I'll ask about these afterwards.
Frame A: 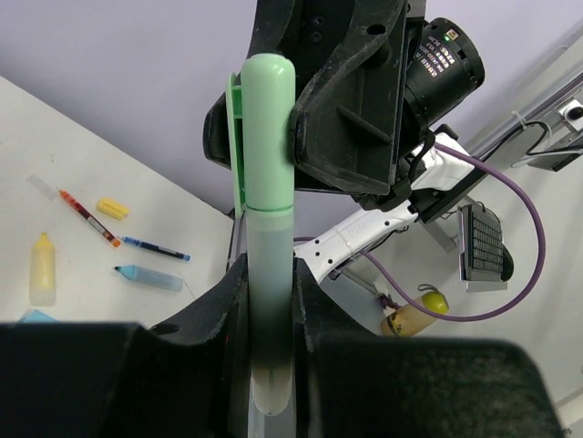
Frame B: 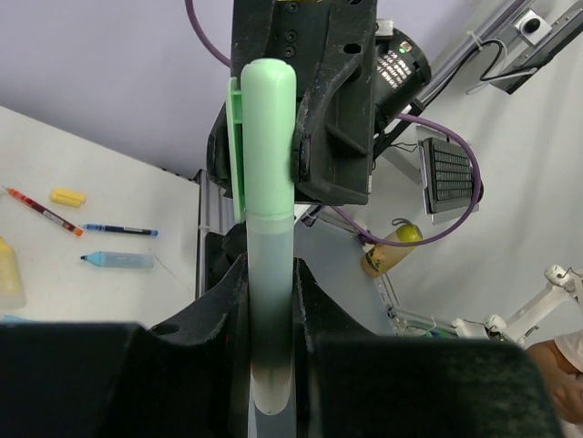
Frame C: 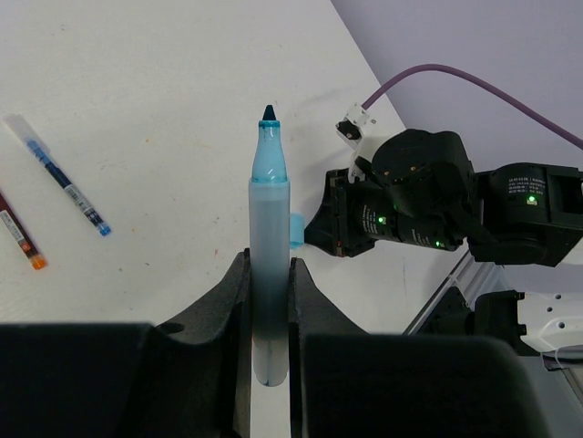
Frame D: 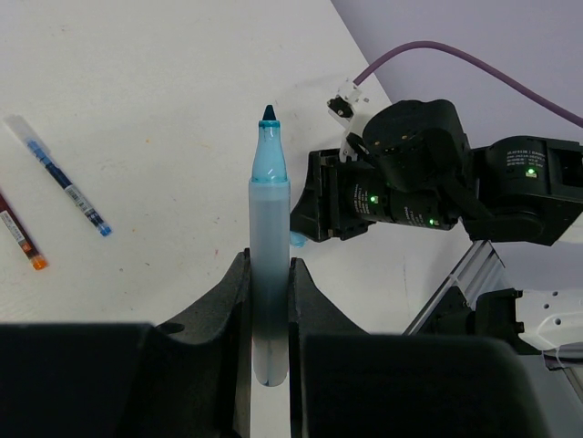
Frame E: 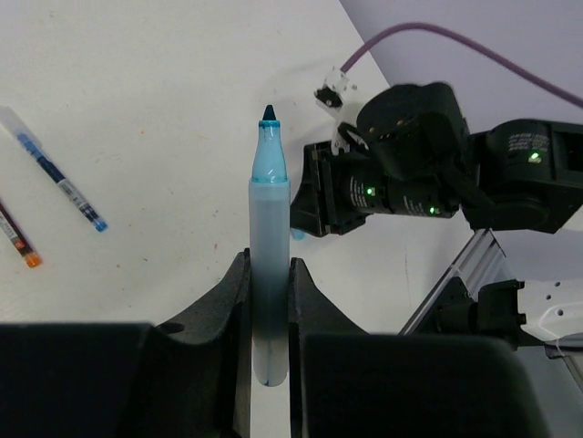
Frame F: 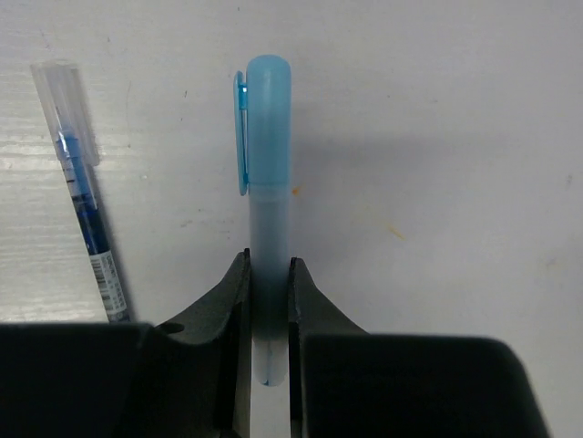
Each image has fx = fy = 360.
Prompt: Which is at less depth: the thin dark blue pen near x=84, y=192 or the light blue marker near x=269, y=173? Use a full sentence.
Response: Of the light blue marker near x=269, y=173 and the thin dark blue pen near x=84, y=192, the one nearer the lens is the light blue marker.

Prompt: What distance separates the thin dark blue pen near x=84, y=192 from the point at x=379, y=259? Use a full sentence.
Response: The distance of the thin dark blue pen near x=84, y=192 from the point at x=379, y=259 is about 6.5 inches.

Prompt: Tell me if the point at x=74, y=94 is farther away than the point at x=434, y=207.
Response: No.

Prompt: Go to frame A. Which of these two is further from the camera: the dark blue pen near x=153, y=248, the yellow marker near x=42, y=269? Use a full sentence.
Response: Of the dark blue pen near x=153, y=248 and the yellow marker near x=42, y=269, the one with the larger depth is the dark blue pen.

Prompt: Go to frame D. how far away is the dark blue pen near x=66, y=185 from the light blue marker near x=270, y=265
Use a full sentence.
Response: In the real scene, the light blue marker near x=270, y=265 and the dark blue pen near x=66, y=185 are separated by 12.2 inches, point to point.

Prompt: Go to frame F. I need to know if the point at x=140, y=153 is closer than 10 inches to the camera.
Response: Yes.

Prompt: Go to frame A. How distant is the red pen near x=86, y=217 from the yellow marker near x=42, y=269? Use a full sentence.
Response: distance from the yellow marker near x=42, y=269 to the red pen near x=86, y=217 is roughly 4.6 inches

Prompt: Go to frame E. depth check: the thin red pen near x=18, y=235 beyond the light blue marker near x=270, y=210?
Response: Yes.

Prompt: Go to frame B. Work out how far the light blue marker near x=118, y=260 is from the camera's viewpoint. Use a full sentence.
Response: As far as I can tell, the light blue marker near x=118, y=260 is 20.9 inches from the camera.

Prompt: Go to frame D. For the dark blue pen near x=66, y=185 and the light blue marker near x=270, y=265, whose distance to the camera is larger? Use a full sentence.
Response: Comparing how far the dark blue pen near x=66, y=185 and the light blue marker near x=270, y=265 are from the camera, the farther is the dark blue pen.

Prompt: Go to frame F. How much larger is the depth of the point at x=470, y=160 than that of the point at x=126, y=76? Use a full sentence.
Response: Along the optical axis, the point at x=470, y=160 lies beyond the point at x=126, y=76 by 2.7 inches.

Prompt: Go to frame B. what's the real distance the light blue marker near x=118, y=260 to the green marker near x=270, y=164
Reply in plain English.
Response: Straight-line distance, the light blue marker near x=118, y=260 to the green marker near x=270, y=164: 20.1 inches.

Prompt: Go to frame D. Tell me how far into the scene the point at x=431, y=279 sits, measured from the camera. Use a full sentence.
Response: The z-distance from the camera to the point at x=431, y=279 is 24.3 inches.

